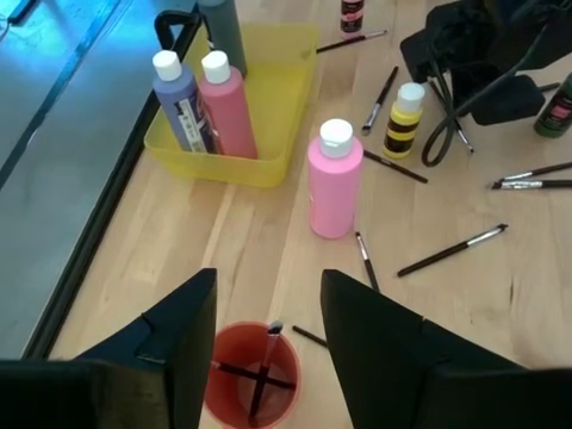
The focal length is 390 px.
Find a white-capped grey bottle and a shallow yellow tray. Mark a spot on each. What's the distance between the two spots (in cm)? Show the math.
White-capped grey bottle: at (222, 42), depth ≈ 55.0 cm
Shallow yellow tray: at (280, 45), depth ≈ 59.1 cm
Gap across the image ≈ 9.0 cm
Depth gap = 59.1 - 55.0 = 4.1 cm
Distance = √(gap across the image² + depth gap²) = √(9.0² + 4.1²) = 9.9 cm
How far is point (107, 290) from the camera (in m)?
0.477
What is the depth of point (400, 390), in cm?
6.5
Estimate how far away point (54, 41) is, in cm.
235.2
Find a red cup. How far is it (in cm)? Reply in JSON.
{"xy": [241, 344], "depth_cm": 33.5}
